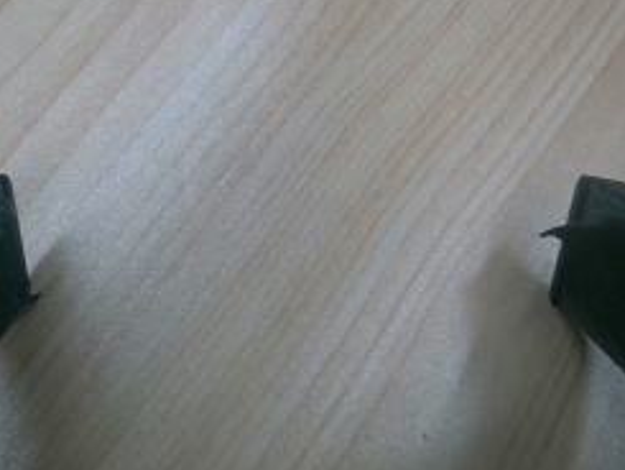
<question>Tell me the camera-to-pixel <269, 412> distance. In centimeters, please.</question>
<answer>Approximately 9.1 cm.</answer>
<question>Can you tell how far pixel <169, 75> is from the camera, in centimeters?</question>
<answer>Approximately 11.0 cm.</answer>
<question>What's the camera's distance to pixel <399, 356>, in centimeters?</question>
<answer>Approximately 9.6 cm.</answer>
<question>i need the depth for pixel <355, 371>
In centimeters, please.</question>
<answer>Approximately 9.5 cm.</answer>
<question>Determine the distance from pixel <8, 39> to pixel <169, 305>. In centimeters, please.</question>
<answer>Approximately 6.8 cm.</answer>
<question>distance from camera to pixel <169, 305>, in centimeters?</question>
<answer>Approximately 9.4 cm.</answer>
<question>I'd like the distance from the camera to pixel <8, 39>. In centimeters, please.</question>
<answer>Approximately 10.9 cm.</answer>
